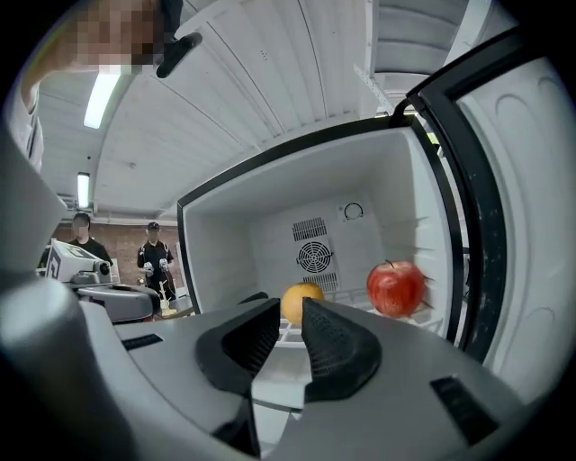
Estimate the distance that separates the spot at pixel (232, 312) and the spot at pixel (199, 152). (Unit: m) about 2.715 m
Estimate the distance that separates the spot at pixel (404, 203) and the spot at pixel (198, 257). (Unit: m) about 0.350 m
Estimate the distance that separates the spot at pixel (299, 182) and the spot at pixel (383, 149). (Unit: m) about 0.135 m
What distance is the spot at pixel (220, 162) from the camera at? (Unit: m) about 2.330 m
